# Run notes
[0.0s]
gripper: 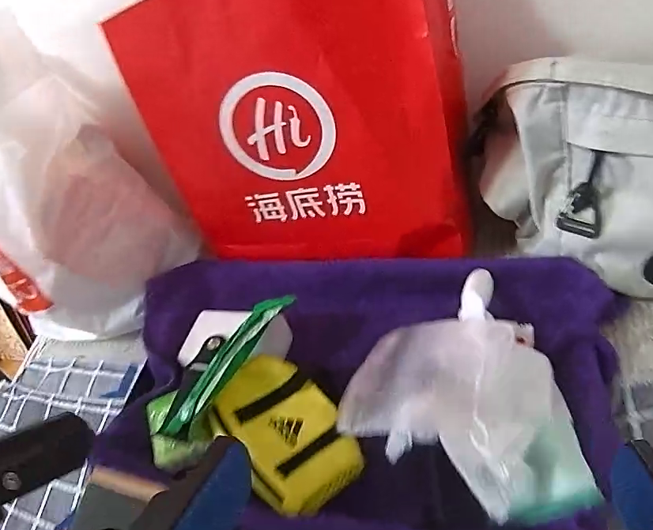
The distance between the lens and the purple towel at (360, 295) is 39 centimetres.
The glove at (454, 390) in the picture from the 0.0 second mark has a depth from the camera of 26 centimetres.
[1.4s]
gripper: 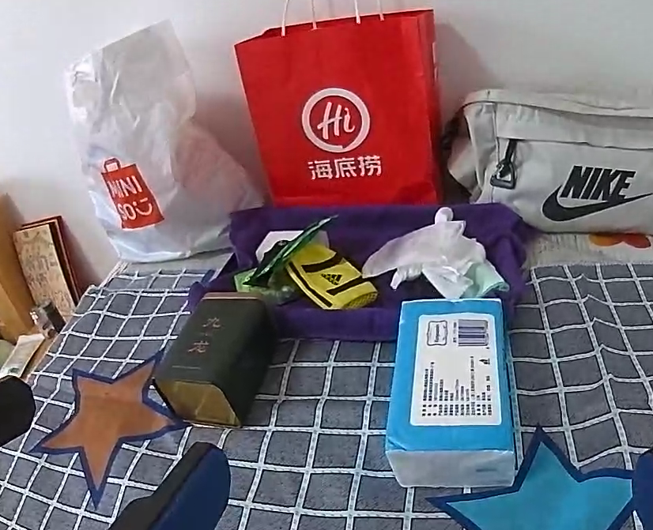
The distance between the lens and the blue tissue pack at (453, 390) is 34 centimetres.
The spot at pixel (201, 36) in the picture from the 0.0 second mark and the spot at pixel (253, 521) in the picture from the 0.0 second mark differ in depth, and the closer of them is the spot at pixel (253, 521) in the picture from the 0.0 second mark.
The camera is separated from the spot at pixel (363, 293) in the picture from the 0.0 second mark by 38 centimetres.
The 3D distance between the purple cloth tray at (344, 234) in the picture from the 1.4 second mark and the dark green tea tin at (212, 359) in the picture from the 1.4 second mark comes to 28 centimetres.
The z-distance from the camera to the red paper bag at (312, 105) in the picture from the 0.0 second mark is 31 centimetres.
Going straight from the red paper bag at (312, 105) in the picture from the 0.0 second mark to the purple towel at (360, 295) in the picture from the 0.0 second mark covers 15 centimetres.
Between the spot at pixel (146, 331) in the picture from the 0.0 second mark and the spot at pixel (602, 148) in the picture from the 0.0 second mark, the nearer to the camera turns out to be the spot at pixel (602, 148) in the picture from the 0.0 second mark.
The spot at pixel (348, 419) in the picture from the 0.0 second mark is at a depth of 29 centimetres.
